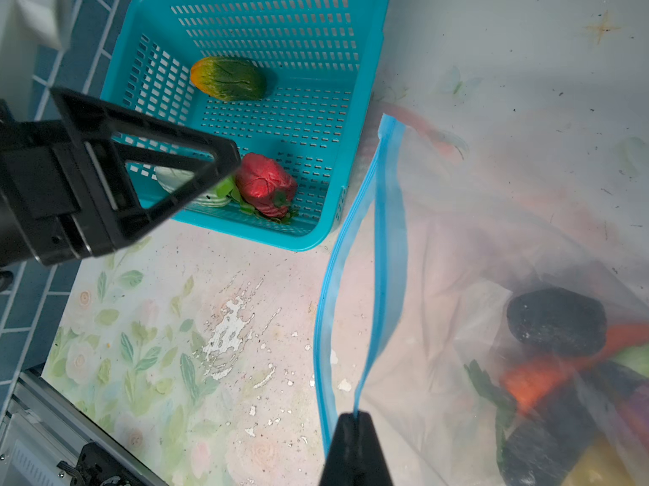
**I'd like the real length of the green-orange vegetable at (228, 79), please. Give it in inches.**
5 in

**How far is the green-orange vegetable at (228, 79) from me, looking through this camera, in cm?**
40 cm

